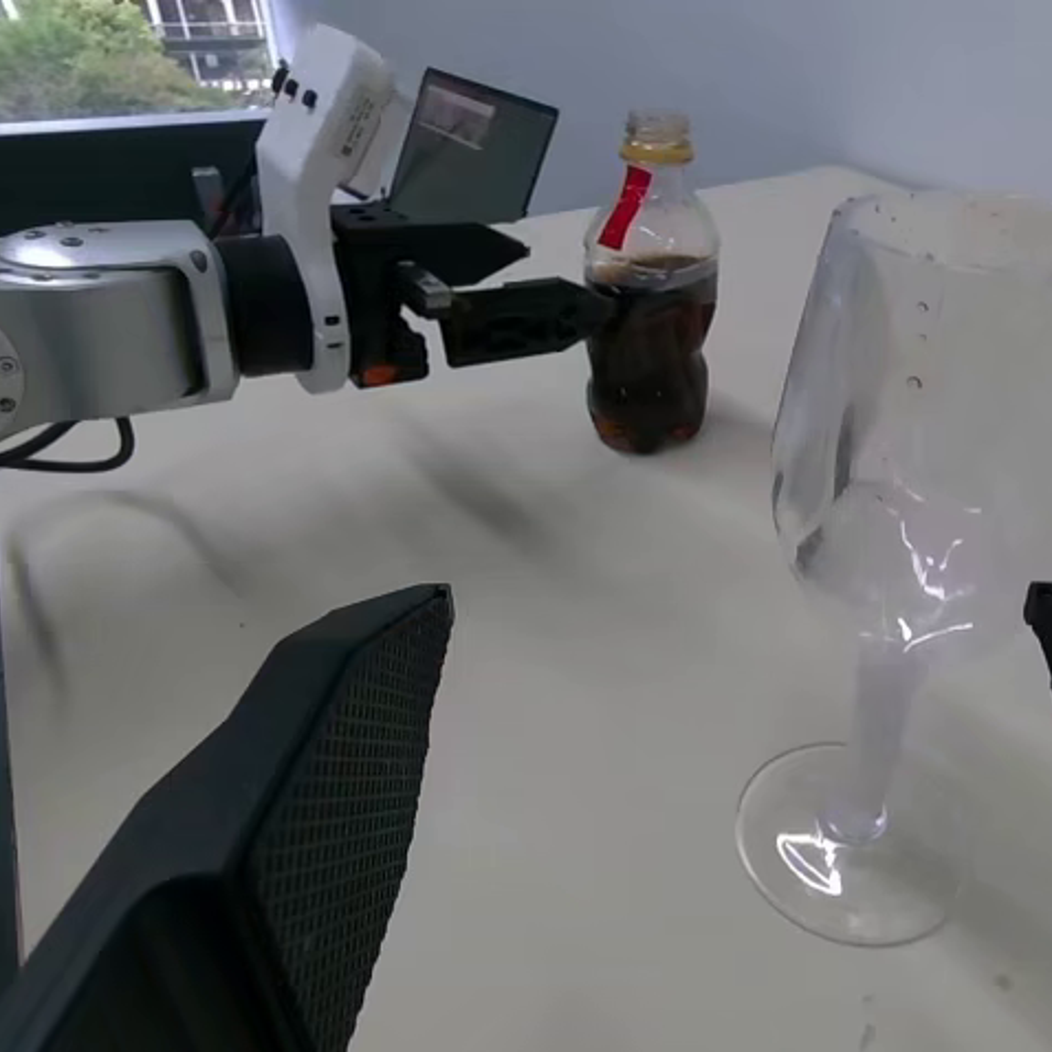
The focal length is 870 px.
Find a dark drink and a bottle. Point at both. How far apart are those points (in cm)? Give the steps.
Dark drink: at (645, 353), depth ≈ 39.8 cm
Bottle: at (650, 243), depth ≈ 38.2 cm
Gap in the image plane ≈ 4.5 cm
Depth gap = 39.8 - 38.2 = 1.6 cm
Total distance = √(gap in the image plane² + depth gap²) = √(4.5² + 1.6²) = 4.8 cm
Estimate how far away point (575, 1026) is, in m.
0.212
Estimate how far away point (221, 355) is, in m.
0.306
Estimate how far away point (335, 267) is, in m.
0.310
